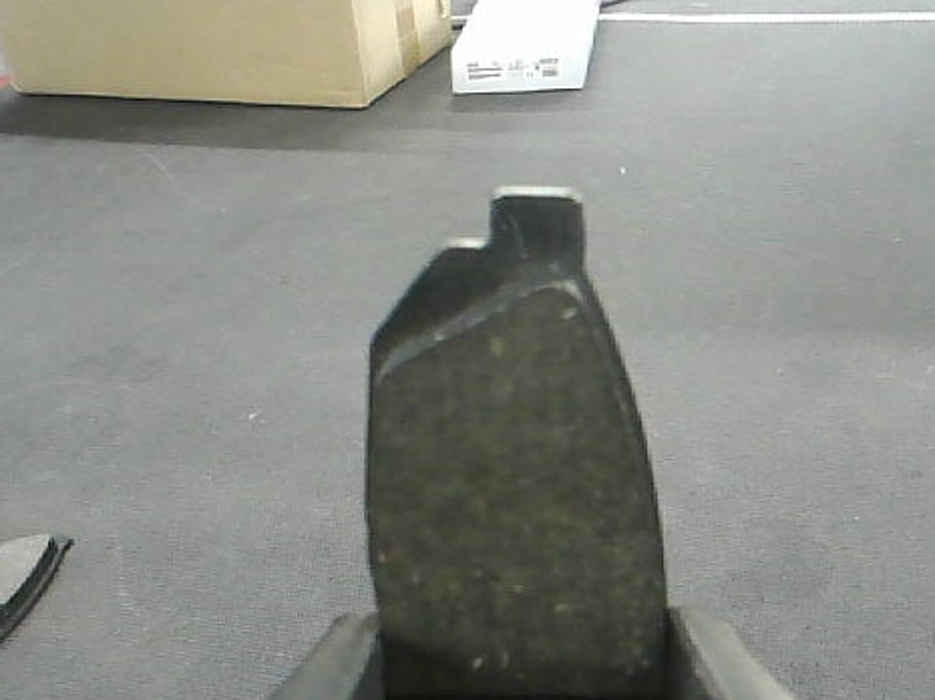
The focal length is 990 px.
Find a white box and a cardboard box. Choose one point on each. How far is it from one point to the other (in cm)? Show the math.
White box: at (525, 41), depth ≈ 105.2 cm
Cardboard box: at (248, 45), depth ≈ 105.1 cm
Offset across the image ≈ 29.3 cm
Depth offset = 105.2 - 105.1 = 0.1 cm
Total distance = √(offset across the image² + depth offset²) = √(29.3² + 0.1²) = 29.3 cm
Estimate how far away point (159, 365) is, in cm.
66.0
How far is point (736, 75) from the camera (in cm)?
105.9
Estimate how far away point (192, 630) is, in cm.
46.3
